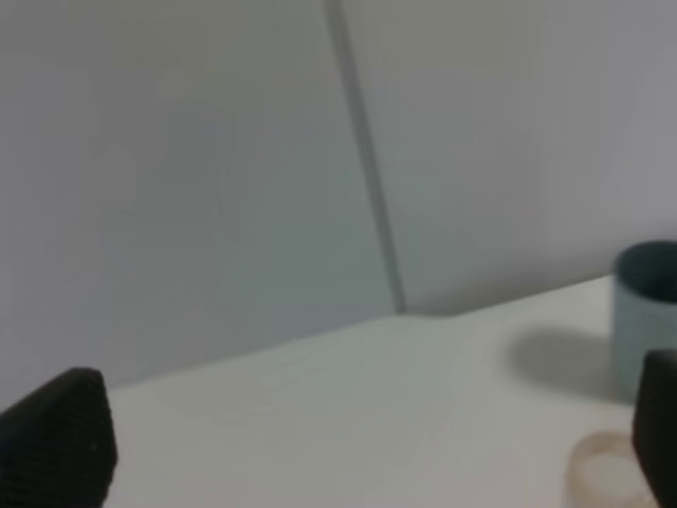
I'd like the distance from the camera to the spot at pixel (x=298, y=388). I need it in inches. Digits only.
20.8
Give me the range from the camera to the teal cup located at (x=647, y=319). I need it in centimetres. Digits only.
41.4
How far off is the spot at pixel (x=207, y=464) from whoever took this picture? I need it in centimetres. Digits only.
47.7
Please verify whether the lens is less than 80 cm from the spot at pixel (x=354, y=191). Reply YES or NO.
YES
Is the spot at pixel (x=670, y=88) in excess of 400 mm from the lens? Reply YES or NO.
YES
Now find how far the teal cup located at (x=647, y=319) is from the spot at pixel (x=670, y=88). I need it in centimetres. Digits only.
23.1
